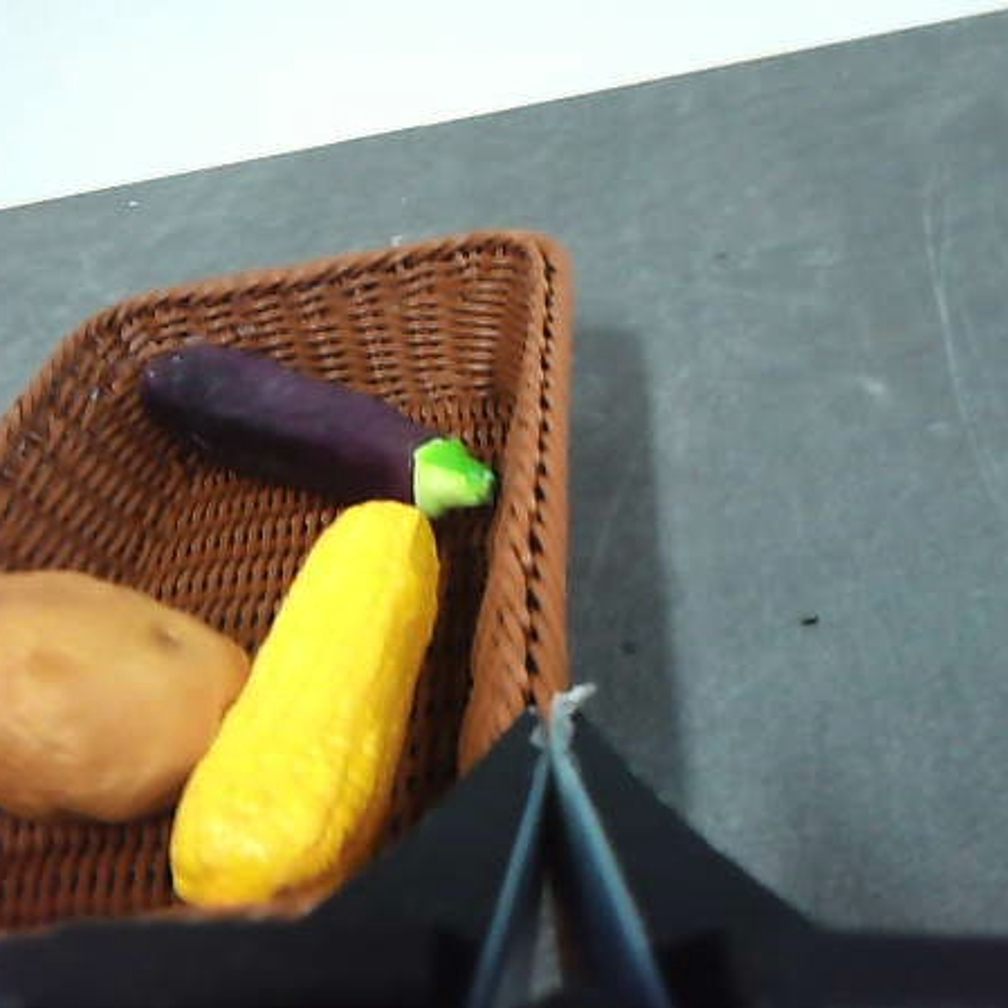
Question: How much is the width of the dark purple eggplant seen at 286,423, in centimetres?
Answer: ~3.9 centimetres

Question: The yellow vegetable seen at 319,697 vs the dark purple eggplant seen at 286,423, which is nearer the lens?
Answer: the yellow vegetable

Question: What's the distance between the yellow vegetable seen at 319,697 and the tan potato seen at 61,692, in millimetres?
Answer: ~58 millimetres

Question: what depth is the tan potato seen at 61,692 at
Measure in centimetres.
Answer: ~23.0 centimetres

